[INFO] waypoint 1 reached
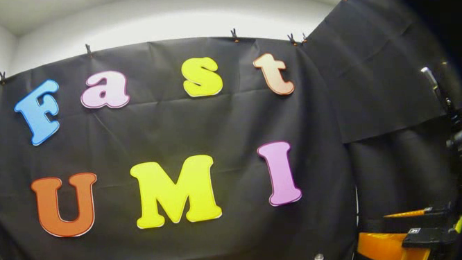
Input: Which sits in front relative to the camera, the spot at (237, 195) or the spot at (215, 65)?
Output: The spot at (237, 195)
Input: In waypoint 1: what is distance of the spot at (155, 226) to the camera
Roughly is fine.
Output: 71 centimeters
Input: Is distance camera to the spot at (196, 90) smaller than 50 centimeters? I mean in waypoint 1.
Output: No
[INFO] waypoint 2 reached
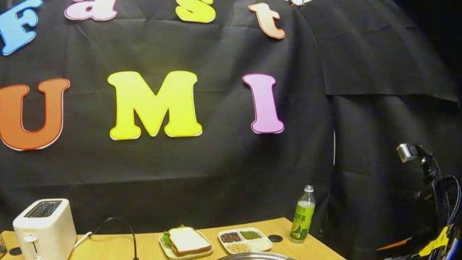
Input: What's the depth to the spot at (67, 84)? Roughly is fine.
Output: 61 centimeters
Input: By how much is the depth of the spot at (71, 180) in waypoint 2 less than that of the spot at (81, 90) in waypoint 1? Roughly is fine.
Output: 24 centimeters
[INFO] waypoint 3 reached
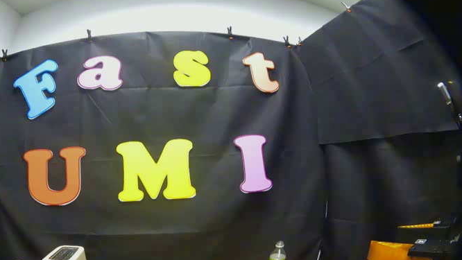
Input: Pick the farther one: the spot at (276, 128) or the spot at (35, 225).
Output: The spot at (276, 128)
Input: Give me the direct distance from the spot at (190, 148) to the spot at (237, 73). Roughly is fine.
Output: 52 centimeters
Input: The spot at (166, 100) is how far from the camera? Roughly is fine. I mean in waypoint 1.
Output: 92 centimeters
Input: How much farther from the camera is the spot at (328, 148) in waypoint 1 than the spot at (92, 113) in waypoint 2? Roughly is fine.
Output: 36 centimeters
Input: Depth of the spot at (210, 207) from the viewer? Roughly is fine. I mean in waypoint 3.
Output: 89 centimeters
